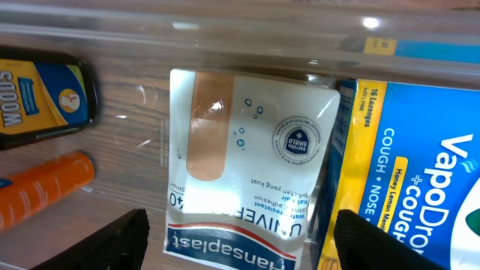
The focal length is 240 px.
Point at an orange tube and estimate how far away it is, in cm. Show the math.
Pixel: (32, 188)
Edge pixels: (31, 168), (50, 204)
Size in pixels = √((50 − 31)² + (204 − 168)²) = 41 px
Real size ≈ 2.5 cm
Depth = focal length × real size / size in pixels = 240 × 2.5 / 41 = 14.6 cm
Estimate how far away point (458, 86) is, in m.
0.133
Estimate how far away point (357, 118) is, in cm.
10.8
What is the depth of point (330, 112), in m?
0.105
